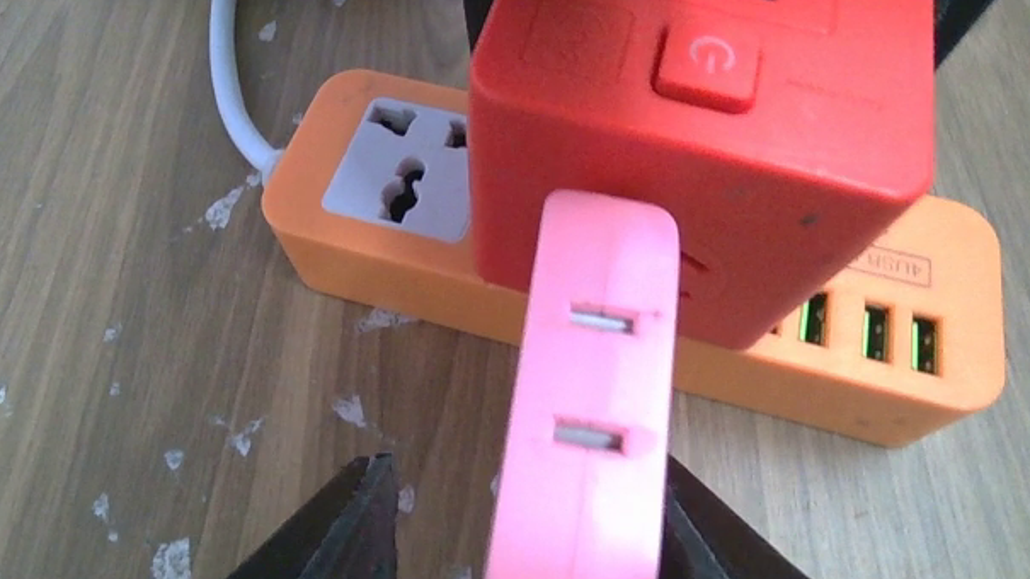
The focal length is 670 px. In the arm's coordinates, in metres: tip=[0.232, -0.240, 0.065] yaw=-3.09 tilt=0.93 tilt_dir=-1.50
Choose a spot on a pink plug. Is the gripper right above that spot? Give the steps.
Pink plug: pixel (576, 523)
Going straight down, the gripper lands at: (513, 497)
Gap right in the picture ≈ 0.007 m
Gap up in the picture ≈ -0.005 m
Picture right, in the arm's axes = (cos(yaw), sin(yaw)) = (cos(-3.09), sin(-3.09)) = (-0.999, -0.052)
Picture up, in the arm's axes = (-sin(yaw), cos(yaw)) = (0.052, -0.999)
Move = gap right × picture right + gap up × picture up = 0.007 × (-0.999, -0.052) + (-0.005) × (0.052, -0.999) = (-0.007, 0.005) m
Goal = tip + move = (0.232, -0.240) + (-0.007, 0.005) = (0.225, -0.235) m
Distance to move = √((-0.007)² + 0.005²) = 0.009 m
Lined up (within 0.02 m)? 0.009 < 0.02, so yes
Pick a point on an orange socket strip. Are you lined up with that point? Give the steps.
Orange socket strip: pixel (891, 353)
Going straight down, the gripper lands at: (513, 497)
Gap right in the picture ≈ 0.075 m
Gap up in the picture ≈ 0.030 m
Picture right, in the arm's axes = (cos(yaw), sin(yaw)) = (cos(-3.09), sin(-3.09)) = (-0.999, -0.052)
Picture up, in the arm's axes = (-sin(yaw), cos(yaw)) = (0.052, -0.999)
Move = gap right × picture right + gap up × picture up = 0.075 × (-0.999, -0.052) + 0.030 × (0.052, -0.999) = (-0.073, -0.034) m
Goal = tip + move = (0.232, -0.240) + (-0.073, -0.034) = (0.159, -0.274) m
Distance to move = √((-0.073)² + (-0.034)²) = 0.081 m
Lined up (within 0.02 m)? 0.081 ≥ 0.02, so no
